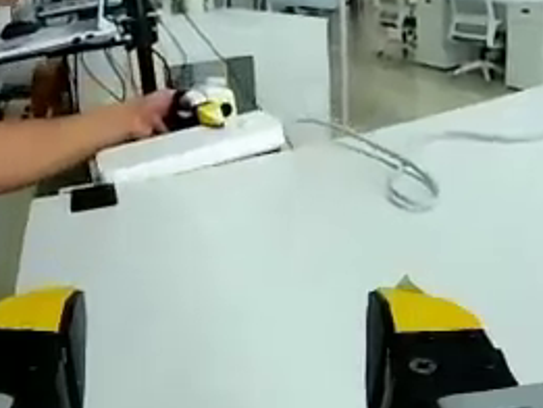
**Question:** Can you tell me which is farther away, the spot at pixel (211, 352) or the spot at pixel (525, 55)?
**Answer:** The spot at pixel (525, 55), it's more distant.

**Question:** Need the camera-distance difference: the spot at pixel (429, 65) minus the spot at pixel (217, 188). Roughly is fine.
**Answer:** The spot at pixel (429, 65) is farther by 363cm.

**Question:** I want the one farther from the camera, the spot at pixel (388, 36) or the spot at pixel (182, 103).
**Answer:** Probably the spot at pixel (388, 36).

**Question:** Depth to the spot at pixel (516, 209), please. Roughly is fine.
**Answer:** Looks like 37cm.

